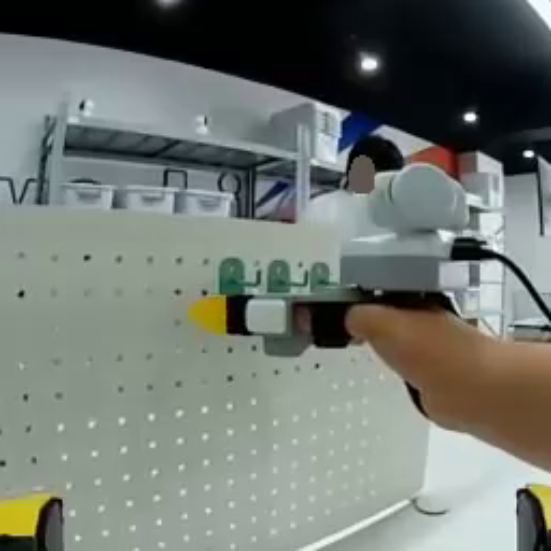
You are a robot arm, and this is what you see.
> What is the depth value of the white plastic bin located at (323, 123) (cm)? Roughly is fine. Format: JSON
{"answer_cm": 303}
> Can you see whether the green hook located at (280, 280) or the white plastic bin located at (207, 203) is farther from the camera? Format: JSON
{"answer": "white plastic bin"}
